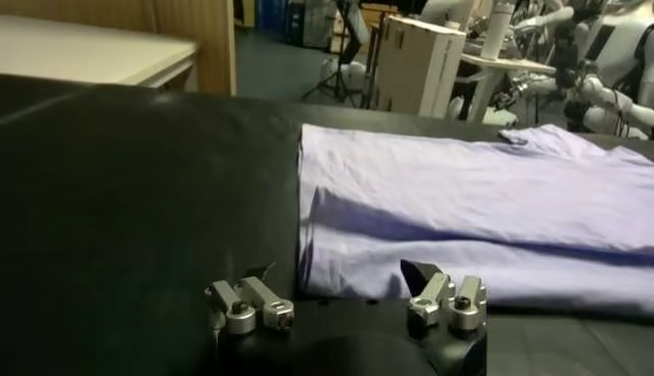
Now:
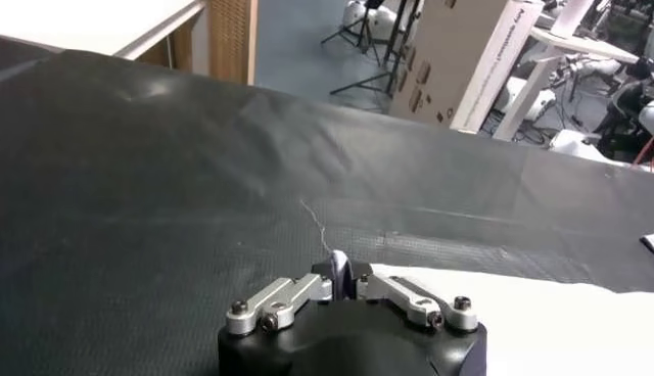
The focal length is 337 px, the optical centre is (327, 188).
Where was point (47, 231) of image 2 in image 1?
[103, 158]
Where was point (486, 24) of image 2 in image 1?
[425, 55]
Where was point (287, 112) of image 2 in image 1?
[253, 107]
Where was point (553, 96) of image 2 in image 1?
[515, 117]
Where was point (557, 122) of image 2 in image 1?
hidden
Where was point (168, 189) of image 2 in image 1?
[173, 142]
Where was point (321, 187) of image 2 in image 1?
[273, 139]
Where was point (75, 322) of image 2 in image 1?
[125, 187]
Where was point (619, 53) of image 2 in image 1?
[542, 66]
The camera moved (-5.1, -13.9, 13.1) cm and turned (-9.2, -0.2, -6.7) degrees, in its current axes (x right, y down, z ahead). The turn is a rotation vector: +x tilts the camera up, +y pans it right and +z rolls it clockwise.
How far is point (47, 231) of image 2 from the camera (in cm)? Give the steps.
Match in image 1: (103, 158)
Lens distortion: small
With the camera's turn undone = (103, 158) rotated by (9.2, 0.2, 6.7) degrees = (105, 75)
Shift in y = 75 - 231 = -156 px
Pixels from centre = 75 - 188 = -113 px
Depth = (focal length * move down - pixels from centre * move ahead) / shift = (337 * (-13.9) - (-113) * 13.1) / (-156) = (-4684.3 - (-1480.3)) / (-156) = -3204 / (-156) = 20.5 cm
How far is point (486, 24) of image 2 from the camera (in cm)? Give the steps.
Match in image 1: (425, 55)
Lens distortion: small
With the camera's turn undone = (425, 55) rotated by (9.2, 0.2, 6.7) degrees = (453, 2)
Shift in x = 453 - 486 = -33 px
Pixels from centre = 453 - 327 = 126 px
Depth = (focal length * move right - pixels from centre * move ahead) / shift = (337 * (-5.1) - 126 * 13.1) / (-33) = (-1718.7 - 1650.6) / (-33) = -3369.3 / (-33) = 102.1 cm
